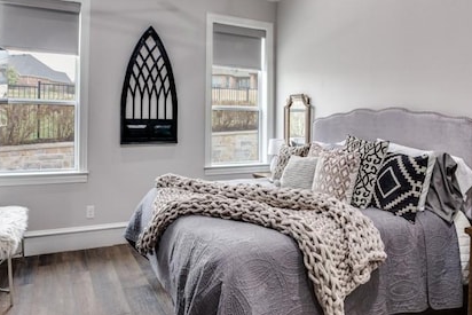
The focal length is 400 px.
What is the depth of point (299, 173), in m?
3.16
